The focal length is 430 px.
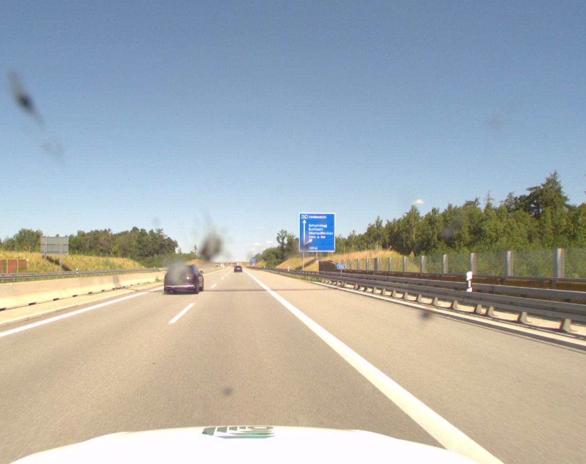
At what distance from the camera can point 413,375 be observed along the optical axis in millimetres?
6027

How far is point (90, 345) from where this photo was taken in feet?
25.4

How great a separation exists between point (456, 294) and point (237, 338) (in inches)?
304

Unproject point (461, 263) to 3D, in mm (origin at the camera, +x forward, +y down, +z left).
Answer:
(65624, 4578, -23188)

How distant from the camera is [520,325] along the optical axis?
34.0 ft

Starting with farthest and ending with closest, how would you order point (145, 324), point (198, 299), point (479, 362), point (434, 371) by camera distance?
point (198, 299) → point (145, 324) → point (479, 362) → point (434, 371)

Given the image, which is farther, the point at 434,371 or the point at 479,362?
the point at 479,362

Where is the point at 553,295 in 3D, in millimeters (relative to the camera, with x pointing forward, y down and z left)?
(10024, 1350, -5378)

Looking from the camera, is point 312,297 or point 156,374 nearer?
point 156,374

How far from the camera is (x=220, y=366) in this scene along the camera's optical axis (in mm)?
6225

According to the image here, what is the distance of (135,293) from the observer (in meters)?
22.2

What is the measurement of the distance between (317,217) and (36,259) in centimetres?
3930

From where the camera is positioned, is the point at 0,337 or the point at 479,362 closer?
the point at 479,362

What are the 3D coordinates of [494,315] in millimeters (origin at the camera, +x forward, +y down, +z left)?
(12201, 2191, -5146)

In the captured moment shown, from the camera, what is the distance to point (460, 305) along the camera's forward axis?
14.9m

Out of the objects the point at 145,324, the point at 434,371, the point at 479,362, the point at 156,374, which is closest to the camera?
the point at 156,374

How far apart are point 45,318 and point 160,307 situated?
400 centimetres

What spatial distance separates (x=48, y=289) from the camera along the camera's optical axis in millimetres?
15566

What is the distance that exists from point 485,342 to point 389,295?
10.8 m

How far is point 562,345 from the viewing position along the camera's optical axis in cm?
837

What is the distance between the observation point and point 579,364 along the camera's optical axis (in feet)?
22.4

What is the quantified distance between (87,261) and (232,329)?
7068 cm

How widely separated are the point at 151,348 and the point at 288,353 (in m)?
2.50
